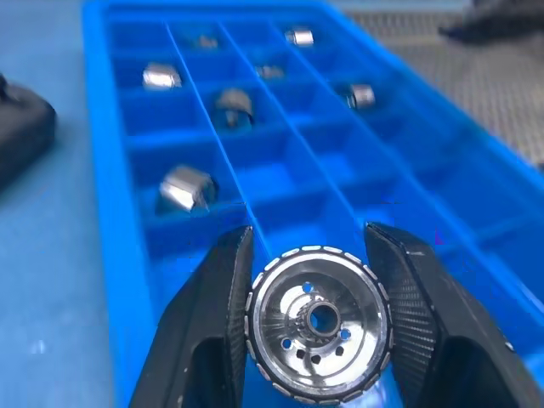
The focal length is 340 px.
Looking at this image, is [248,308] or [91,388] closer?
[248,308]

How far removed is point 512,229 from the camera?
0.630 feet

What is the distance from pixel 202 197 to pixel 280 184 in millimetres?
63

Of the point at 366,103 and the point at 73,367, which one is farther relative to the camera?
the point at 366,103

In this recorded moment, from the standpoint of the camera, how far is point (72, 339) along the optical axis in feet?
0.482

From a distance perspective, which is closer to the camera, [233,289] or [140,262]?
[233,289]

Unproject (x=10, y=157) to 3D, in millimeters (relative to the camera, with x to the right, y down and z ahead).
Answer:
(-154, -29, 194)

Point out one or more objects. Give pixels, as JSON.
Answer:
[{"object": "shiny metal roller", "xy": [320, 321]}]

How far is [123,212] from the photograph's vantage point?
13.4 centimetres

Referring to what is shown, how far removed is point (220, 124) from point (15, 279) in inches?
6.00

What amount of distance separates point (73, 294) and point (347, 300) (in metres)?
0.137

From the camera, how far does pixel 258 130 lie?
0.726 feet

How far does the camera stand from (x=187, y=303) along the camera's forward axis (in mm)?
72

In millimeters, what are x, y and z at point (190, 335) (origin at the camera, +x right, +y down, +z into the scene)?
(-16, 25, 63)

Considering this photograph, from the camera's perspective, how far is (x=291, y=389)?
8.5cm

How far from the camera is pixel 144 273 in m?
0.111

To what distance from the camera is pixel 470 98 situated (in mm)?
371

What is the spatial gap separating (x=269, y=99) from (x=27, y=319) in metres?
0.195
